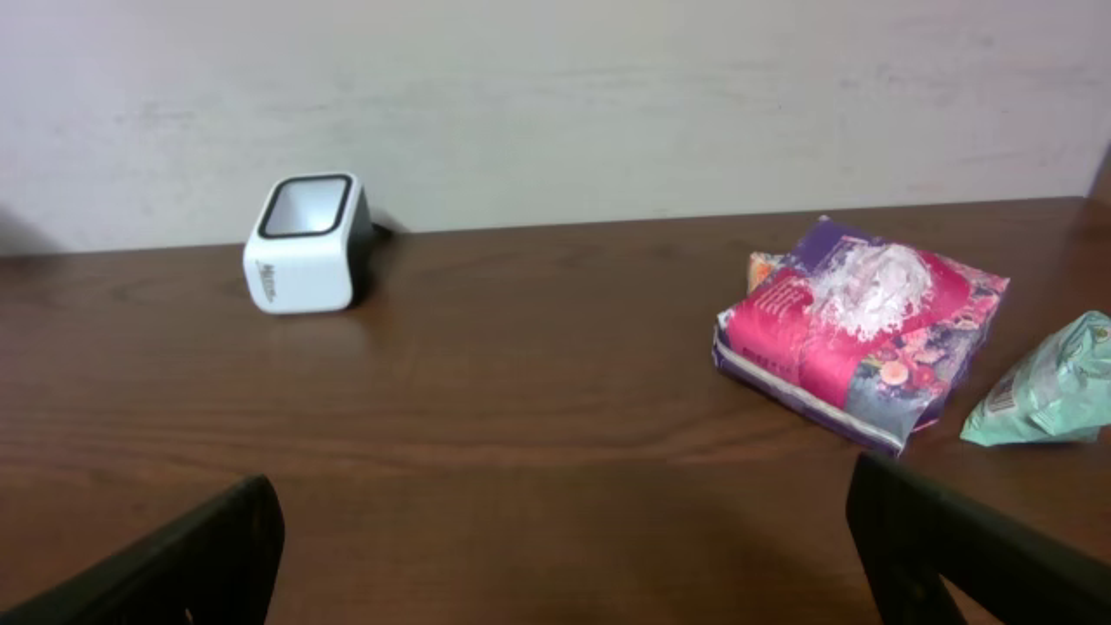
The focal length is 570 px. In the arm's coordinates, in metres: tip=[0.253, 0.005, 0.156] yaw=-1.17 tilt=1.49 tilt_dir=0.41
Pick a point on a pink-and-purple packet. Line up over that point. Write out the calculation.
Pink-and-purple packet: pixel (865, 379)
Going straight down, the gripper lands: below the picture
Error right in the picture ≈ 0.159 m
Error up in the picture ≈ 0.177 m
Picture right, in the arm's axes = (cos(yaw), sin(yaw)) = (cos(-1.17), sin(-1.17)) = (0.390, -0.921)
Picture up, in the arm's axes = (-sin(yaw), cos(yaw)) = (0.921, 0.390)
Move = error right × picture right + error up × picture up = 0.159 × (0.390, -0.921) + 0.177 × (0.921, 0.390) = (0.225, -0.077) m
Target = tip + move = (0.253, 0.005) + (0.225, -0.077) = (0.478, -0.072) m
Length of the move = √(0.225² + (-0.077)²) = 0.238 m
Lined up before moving (within 0.02 m)? 0.238 ≥ 0.02, so no
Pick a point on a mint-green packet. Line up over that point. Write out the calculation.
Mint-green packet: pixel (1047, 405)
Going straight down, the gripper lands: below the picture
Error right in the picture ≈ 0.249 m
Error up in the picture ≈ 0.164 m
Picture right, in the arm's axes = (cos(yaw), sin(yaw)) = (cos(-1.17), sin(-1.17)) = (0.390, -0.921)
Picture up, in the arm's axes = (-sin(yaw), cos(yaw)) = (0.921, 0.390)
Move = error right × picture right + error up × picture up = 0.249 × (0.390, -0.921) + 0.164 × (0.921, 0.390) = (0.248, -0.165) m
Target = tip + move = (0.253, 0.005) + (0.248, -0.165) = (0.501, -0.160) m
Length of the move = √(0.248² + (-0.165)²) = 0.298 m
Lined up before moving (within 0.02 m)? 0.298 ≥ 0.02, so no
